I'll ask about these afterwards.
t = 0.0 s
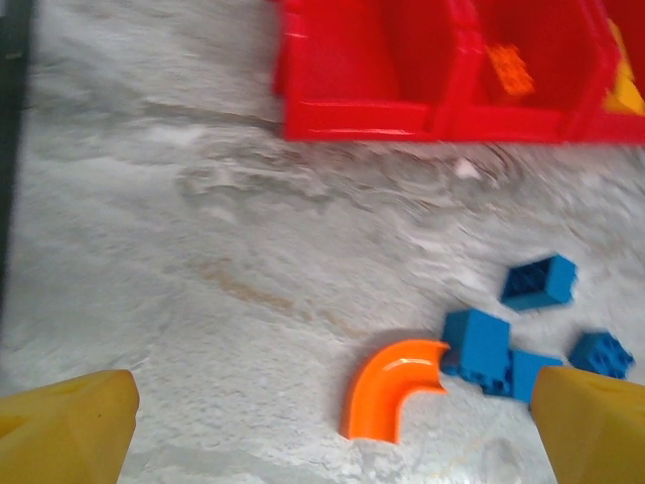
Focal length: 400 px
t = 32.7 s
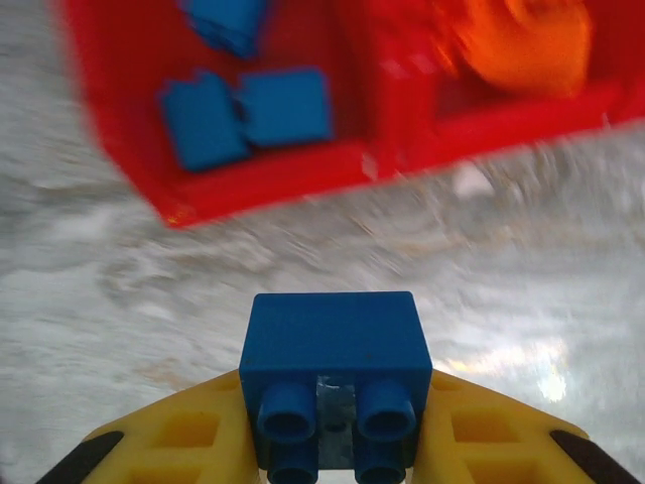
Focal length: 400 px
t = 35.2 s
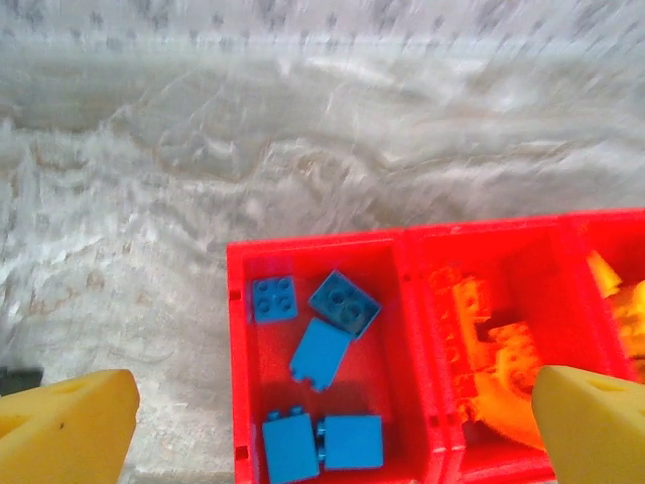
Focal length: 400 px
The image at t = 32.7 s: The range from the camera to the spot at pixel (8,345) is 23.5 centimetres.
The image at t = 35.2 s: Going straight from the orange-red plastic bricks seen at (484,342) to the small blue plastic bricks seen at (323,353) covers 13.3 centimetres.
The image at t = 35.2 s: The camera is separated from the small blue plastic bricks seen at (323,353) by 28.1 centimetres.
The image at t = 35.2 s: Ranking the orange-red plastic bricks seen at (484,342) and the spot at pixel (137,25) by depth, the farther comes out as the spot at pixel (137,25).
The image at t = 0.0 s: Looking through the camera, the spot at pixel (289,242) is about 27.1 centimetres away.
